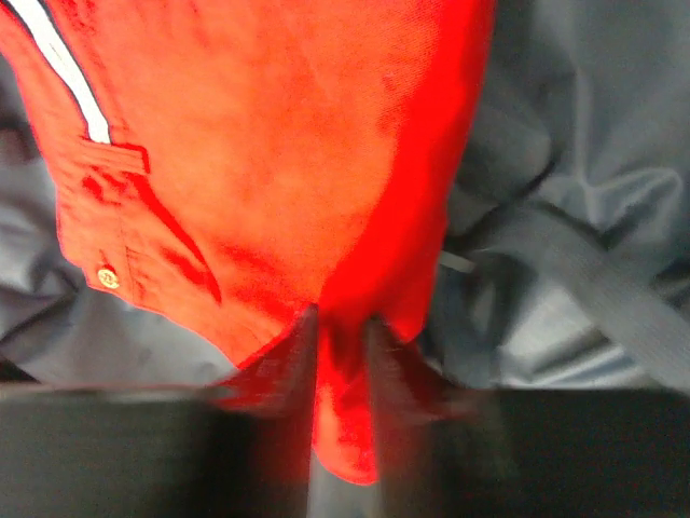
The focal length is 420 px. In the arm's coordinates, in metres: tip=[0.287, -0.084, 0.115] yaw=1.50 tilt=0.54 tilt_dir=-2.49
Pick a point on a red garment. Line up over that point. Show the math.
Red garment: pixel (264, 177)
Spot straight below the gripper: (344, 318)
Error right in the picture ≈ -0.050 m
Error up in the picture ≈ 0.037 m
Picture right, in the arm's axes = (cos(yaw), sin(yaw)) = (cos(1.50), sin(1.50)) = (0.071, 0.997)
Picture up, in the arm's axes = (-sin(yaw), cos(yaw)) = (-0.997, 0.071)
Move = error right × picture right + error up × picture up = -0.050 × (0.071, 0.997) + 0.037 × (-0.997, 0.071) = (-0.040, -0.047) m
New position = tip + move = (0.287, -0.084) + (-0.040, -0.047) = (0.247, -0.131) m
Distance to move = √((-0.040)² + (-0.047)²) = 0.062 m
Lined up to begin with (within 0.02 m)? 0.062 ≥ 0.02, so no
